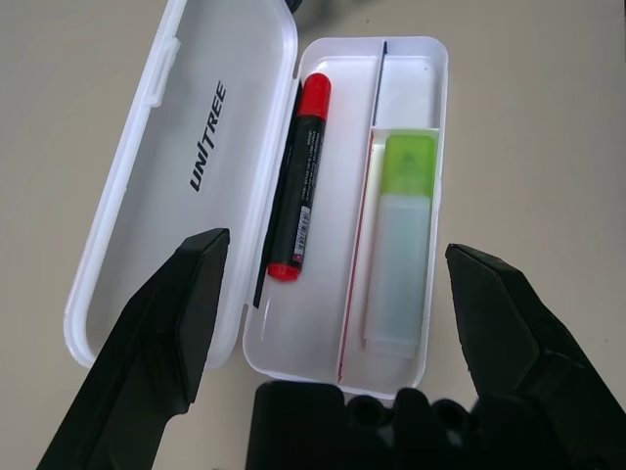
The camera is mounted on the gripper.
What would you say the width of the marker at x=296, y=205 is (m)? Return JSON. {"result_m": 0.015}
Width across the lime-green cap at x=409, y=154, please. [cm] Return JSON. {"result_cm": 2.6}
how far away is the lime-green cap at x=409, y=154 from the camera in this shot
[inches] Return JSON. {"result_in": 8.0}
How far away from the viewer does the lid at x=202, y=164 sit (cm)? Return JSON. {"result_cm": 17.2}
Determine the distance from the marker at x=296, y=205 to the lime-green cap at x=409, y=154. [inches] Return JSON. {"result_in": 2.6}
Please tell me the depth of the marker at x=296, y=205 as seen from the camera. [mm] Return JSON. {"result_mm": 204}
